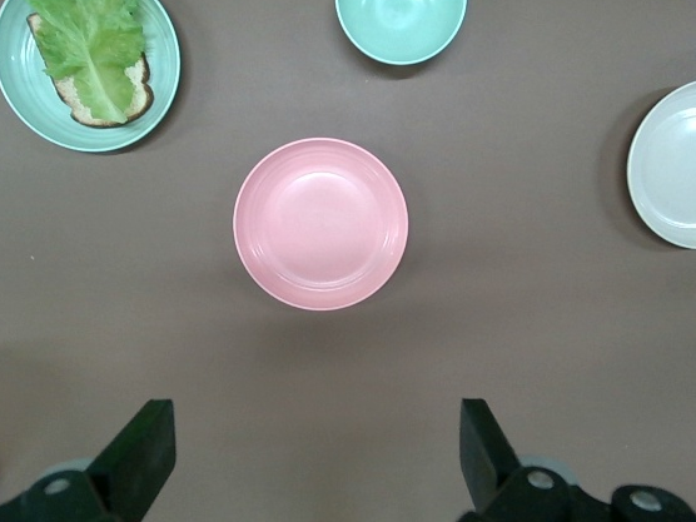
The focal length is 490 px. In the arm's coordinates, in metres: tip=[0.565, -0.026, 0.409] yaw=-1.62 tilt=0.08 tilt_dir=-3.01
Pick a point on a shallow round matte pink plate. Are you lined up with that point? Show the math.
Shallow round matte pink plate: at (322, 208)
Spot straight below the gripper: (335, 222)
Offset right in the image ≈ -0.015 m
Offset up in the image ≈ 0.016 m
Image right, in the arm's axes = (cos(yaw), sin(yaw)) = (cos(-1.62), sin(-1.62)) = (-0.049, -0.999)
Image up, in the arm's axes = (-sin(yaw), cos(yaw)) = (0.999, -0.049)
Move = offset right × image right + offset up × image up = -0.015 × (-0.049, -0.999) + 0.016 × (0.999, -0.049) = (0.017, 0.014) m
New position = tip + move = (0.565, -0.026) + (0.017, 0.014) = (0.582, -0.012) m
Length of the move = √(0.017² + 0.014²) = 0.022 m
Lined up (within 0.02 m)? 0.022 ≥ 0.02, so no
